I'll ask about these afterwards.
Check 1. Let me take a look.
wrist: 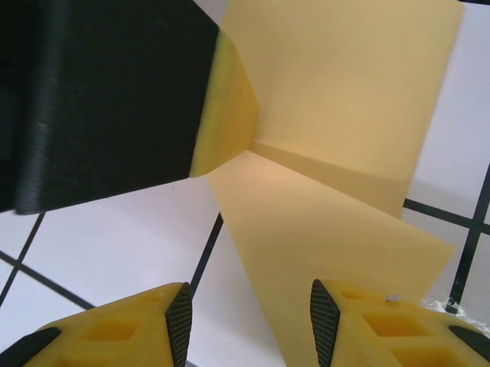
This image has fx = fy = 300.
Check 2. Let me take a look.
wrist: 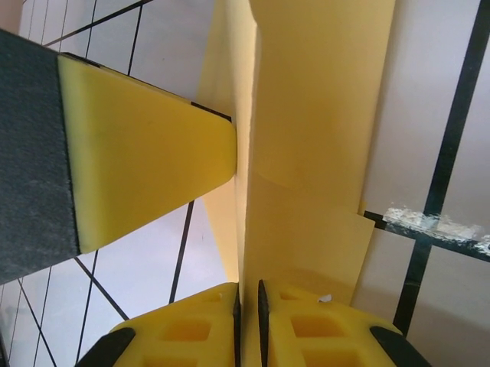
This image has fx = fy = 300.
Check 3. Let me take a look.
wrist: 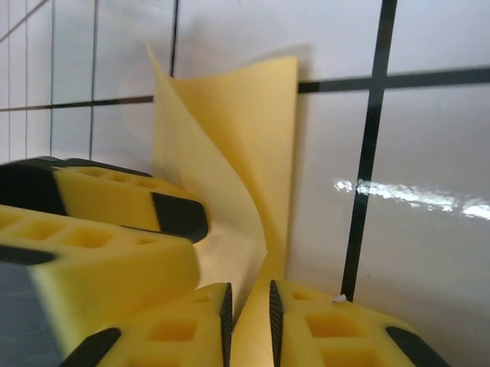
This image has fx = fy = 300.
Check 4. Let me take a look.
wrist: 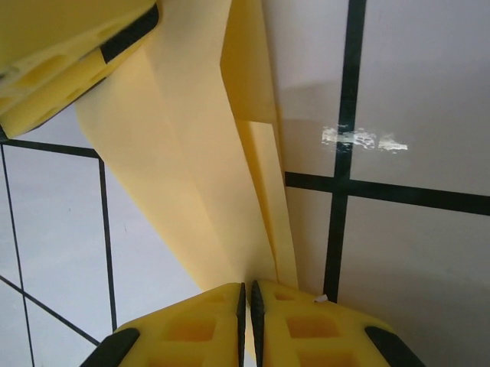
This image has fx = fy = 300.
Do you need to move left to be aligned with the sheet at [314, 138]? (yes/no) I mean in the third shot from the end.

No

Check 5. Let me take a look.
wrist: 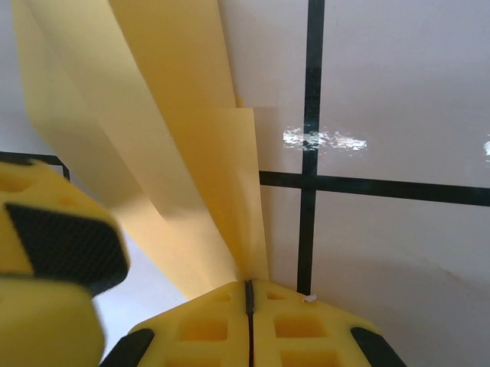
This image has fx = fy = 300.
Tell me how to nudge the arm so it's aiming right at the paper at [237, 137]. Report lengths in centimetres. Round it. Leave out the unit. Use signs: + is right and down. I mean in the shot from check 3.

[0, -4]

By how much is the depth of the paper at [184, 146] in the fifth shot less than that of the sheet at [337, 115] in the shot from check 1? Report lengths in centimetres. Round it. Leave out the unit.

6

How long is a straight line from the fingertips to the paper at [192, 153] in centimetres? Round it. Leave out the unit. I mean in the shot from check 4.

5

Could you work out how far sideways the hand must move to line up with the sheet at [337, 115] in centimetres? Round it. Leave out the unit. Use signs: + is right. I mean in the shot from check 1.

4

